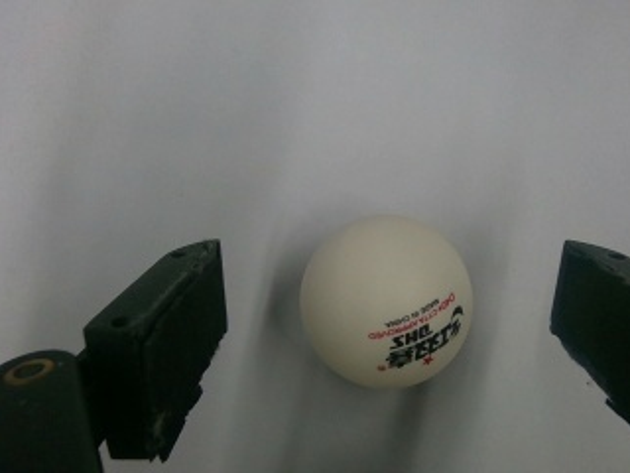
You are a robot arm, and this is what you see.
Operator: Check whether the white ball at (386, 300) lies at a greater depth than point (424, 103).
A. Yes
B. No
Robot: B.
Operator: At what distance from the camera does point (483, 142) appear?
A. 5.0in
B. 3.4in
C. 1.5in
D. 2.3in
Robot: A.
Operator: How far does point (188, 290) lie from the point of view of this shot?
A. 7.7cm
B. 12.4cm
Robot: A.
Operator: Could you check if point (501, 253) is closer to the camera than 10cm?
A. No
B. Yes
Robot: A.
